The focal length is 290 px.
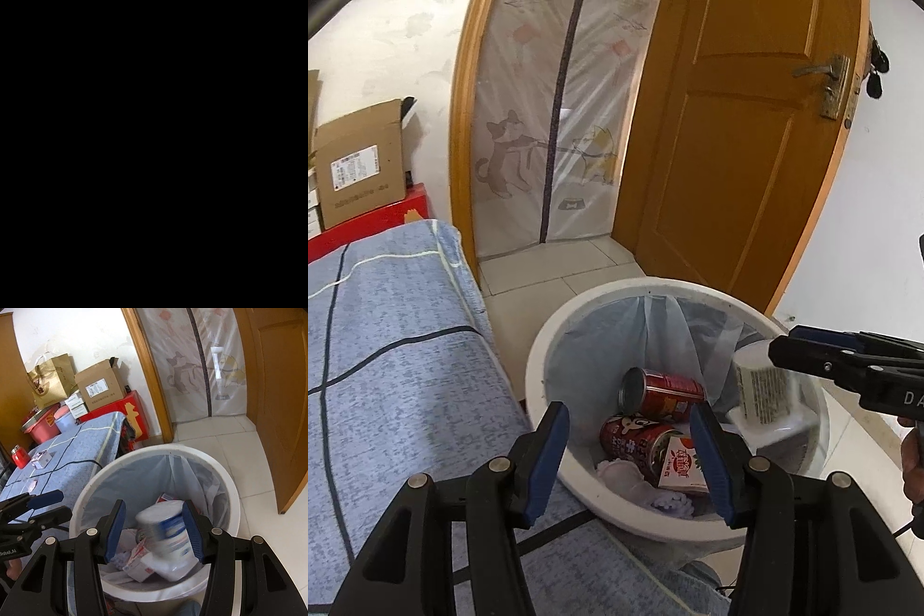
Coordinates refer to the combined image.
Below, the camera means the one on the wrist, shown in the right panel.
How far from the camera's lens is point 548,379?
0.638 ft

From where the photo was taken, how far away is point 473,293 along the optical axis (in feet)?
0.968

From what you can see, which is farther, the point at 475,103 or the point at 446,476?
the point at 475,103

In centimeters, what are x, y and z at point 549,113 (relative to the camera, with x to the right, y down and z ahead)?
(-28.5, -81.5, 99.5)

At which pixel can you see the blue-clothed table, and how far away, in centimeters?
(398, 356), 16.7 centimeters

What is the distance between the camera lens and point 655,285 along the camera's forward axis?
292 mm

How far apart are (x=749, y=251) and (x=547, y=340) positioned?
0.665 metres

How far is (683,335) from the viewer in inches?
12.27

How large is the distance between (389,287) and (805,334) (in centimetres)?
37.0

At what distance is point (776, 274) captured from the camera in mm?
626

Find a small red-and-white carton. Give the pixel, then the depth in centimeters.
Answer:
(683, 467), 21.0 centimeters

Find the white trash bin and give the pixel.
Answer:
(541,360)

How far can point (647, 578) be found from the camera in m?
0.097

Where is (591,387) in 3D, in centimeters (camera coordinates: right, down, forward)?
(-2.5, 7.5, 27.2)

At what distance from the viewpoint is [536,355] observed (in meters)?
0.196

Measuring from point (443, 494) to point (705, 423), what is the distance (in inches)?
3.58

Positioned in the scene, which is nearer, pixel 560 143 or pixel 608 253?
pixel 560 143

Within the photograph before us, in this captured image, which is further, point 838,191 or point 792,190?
point 838,191

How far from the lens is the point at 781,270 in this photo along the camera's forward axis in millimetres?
612

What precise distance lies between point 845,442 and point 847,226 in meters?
0.756
